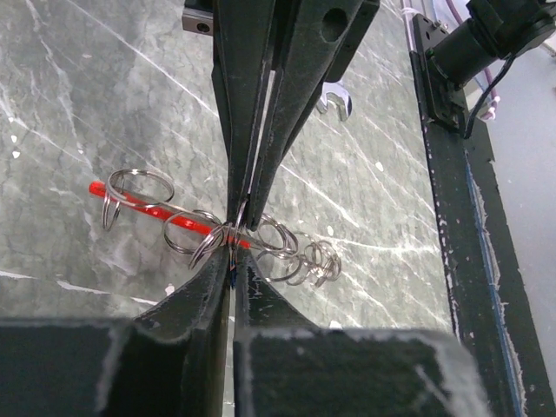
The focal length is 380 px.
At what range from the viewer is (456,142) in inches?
18.65

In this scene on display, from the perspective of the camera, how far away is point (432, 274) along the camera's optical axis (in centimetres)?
35.6

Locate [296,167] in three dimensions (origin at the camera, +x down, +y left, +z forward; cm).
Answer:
(-3.5, -1.5, 32.0)

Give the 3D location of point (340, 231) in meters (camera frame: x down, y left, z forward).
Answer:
(0.019, -0.051, 0.317)

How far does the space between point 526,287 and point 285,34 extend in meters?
0.424

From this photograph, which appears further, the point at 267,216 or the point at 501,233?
the point at 501,233

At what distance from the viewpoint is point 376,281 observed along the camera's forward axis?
1.039ft

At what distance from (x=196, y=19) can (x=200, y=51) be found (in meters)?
0.163

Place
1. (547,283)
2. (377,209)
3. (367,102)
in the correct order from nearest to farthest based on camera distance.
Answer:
(377,209) → (367,102) → (547,283)

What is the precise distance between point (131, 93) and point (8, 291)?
0.155 meters

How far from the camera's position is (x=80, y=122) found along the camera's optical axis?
9.29 inches

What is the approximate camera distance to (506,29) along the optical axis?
42.4cm

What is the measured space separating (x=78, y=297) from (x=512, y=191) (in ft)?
1.666

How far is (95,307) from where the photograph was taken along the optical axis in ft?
0.654

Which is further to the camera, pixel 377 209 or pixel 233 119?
pixel 377 209

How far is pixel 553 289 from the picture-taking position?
44.8 centimetres

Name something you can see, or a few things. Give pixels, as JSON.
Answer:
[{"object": "red tag", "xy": [179, 221]}, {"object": "keyring", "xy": [270, 248]}]

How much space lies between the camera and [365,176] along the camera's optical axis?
0.362m
